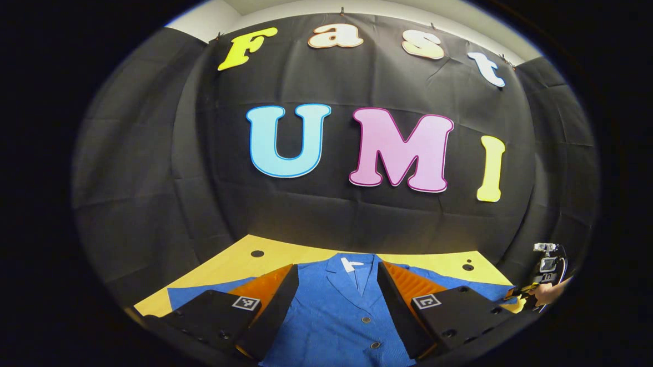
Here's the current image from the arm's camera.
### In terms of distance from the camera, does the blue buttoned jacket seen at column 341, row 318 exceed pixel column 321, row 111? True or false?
False.

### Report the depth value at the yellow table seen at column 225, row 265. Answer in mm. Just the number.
477

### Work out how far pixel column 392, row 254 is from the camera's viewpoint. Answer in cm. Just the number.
63.8

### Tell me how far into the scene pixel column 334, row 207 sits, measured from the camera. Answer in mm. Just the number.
653

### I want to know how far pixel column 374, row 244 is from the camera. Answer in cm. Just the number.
65.7

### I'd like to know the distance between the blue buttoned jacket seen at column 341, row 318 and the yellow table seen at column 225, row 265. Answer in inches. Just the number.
16.9

